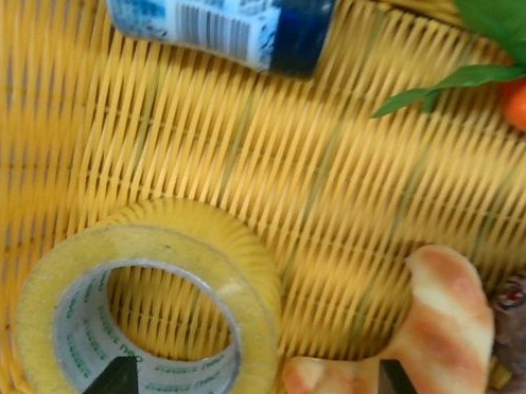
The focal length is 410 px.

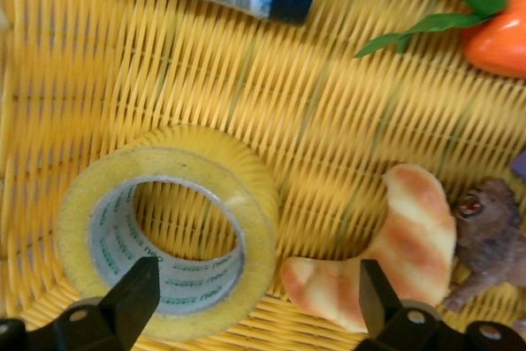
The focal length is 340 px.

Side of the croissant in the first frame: right.
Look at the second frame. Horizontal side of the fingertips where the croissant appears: right
